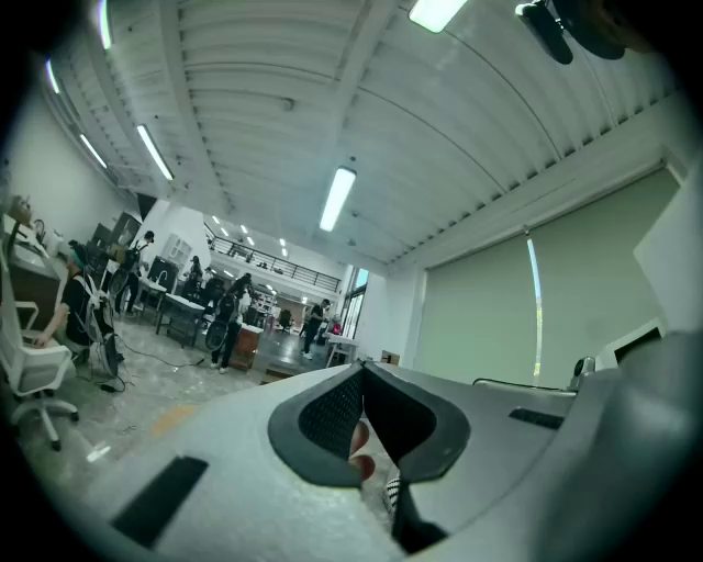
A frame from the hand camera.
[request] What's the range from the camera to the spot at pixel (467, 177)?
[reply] about 53.8 in
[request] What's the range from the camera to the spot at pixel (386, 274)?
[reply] about 149.8 in
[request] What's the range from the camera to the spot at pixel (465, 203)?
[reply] about 66.4 in
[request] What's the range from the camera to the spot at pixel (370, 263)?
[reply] about 145.8 in
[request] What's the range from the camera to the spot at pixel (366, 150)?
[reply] about 56.1 in
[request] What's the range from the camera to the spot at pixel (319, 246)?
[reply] about 133.7 in
